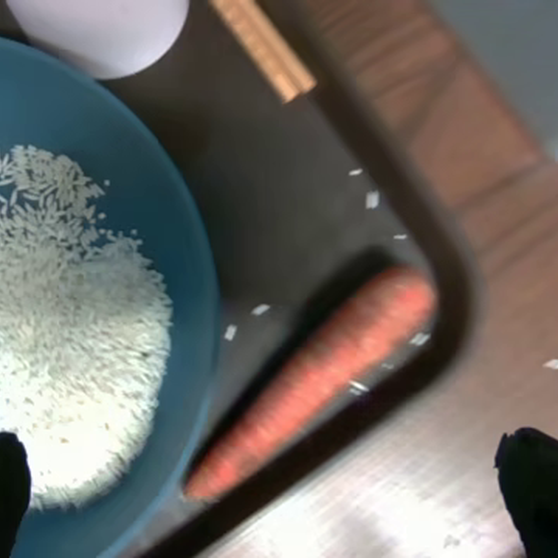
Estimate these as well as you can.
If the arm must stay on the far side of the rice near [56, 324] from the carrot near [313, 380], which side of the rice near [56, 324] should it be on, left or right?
left

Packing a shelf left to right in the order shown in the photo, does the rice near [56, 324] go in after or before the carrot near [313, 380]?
before

